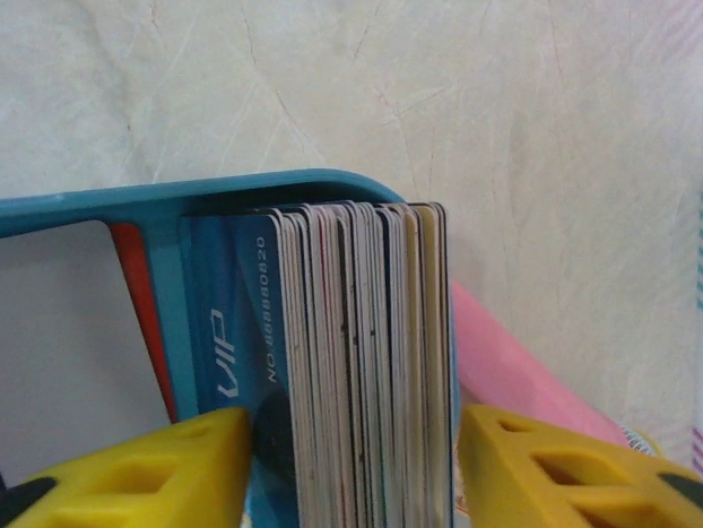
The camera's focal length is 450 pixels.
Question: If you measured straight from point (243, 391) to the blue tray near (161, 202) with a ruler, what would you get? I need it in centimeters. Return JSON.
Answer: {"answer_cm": 5.4}

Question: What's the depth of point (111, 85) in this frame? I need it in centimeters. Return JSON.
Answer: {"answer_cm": 11.0}

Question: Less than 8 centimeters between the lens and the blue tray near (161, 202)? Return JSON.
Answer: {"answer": false}

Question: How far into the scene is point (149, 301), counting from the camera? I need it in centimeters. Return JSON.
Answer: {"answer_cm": 11.8}

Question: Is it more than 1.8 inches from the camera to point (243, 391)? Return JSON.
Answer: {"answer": true}

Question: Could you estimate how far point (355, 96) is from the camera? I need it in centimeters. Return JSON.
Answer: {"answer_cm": 14.7}

